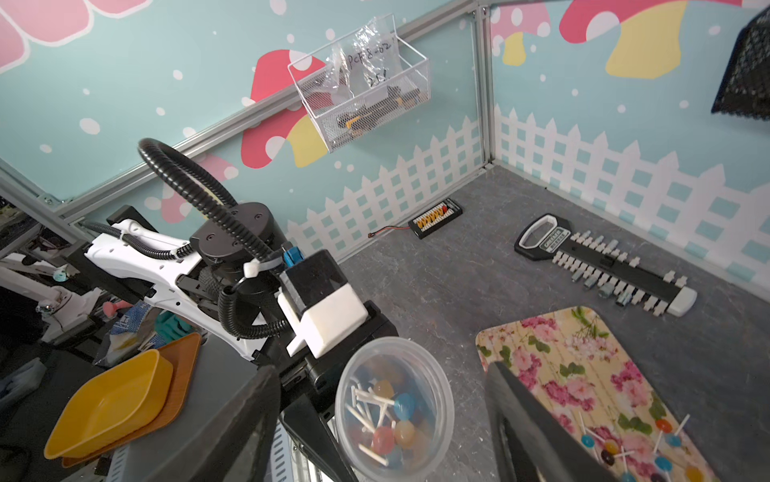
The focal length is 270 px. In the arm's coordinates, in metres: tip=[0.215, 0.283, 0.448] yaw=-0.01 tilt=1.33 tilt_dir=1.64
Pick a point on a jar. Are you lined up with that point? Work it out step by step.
Jar: at (394, 407)
Where the gripper would land if it went straight down: (412, 432)
Offset right in the picture ≈ -0.007 m
Offset up in the picture ≈ 0.009 m
Picture right, in the arm's axes = (cos(yaw), sin(yaw)) = (cos(-0.01), sin(-0.01)) = (1.000, -0.010)
Picture up, in the arm's axes = (-sin(yaw), cos(yaw)) = (0.010, 1.000)
Move = offset right · picture right + offset up · picture up = -0.007 · (1.000, -0.010) + 0.009 · (0.010, 1.000) = (-0.007, 0.009) m
Target = tip + move = (0.215, 0.283) + (-0.007, 0.009) = (0.208, 0.292) m
Distance to move = √((-0.007)² + 0.009²) = 0.011 m
Lined up (within 0.02 m)? 0.011 < 0.02, so yes
